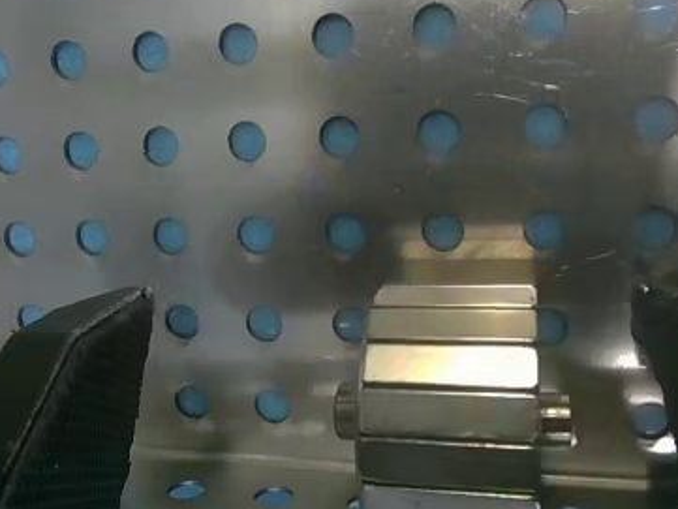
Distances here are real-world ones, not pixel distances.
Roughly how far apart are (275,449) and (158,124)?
2.37 inches

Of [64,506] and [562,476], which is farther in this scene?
[562,476]

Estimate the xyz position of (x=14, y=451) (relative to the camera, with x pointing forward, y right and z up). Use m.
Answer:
(0.062, -0.028, -0.017)

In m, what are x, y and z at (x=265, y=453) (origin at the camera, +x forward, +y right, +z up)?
(0.132, -0.013, -0.036)

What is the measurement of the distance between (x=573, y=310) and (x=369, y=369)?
0.116 feet

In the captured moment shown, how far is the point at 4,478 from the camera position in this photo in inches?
2.37

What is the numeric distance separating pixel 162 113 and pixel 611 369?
0.08 meters

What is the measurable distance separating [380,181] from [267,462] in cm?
5.3

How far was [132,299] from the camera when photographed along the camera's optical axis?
0.09 metres

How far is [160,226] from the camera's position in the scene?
0.13 meters

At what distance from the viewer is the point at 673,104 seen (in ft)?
0.34

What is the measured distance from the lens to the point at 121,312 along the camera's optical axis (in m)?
0.09

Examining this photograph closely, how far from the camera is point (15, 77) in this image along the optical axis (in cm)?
12.7

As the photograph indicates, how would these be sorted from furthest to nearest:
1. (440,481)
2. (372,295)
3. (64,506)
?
(372,295) → (440,481) → (64,506)

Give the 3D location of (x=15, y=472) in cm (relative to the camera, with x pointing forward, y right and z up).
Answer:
(6.1, -2.7, -1.9)

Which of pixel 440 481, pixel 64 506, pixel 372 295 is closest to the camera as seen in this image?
pixel 64 506

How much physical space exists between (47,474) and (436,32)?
0.08 meters

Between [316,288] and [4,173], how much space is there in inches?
2.40

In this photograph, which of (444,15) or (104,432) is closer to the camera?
(104,432)

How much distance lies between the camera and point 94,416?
79mm

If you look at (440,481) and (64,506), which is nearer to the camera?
(64,506)

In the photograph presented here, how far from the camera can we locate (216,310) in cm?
12.8

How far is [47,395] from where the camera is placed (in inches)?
2.70
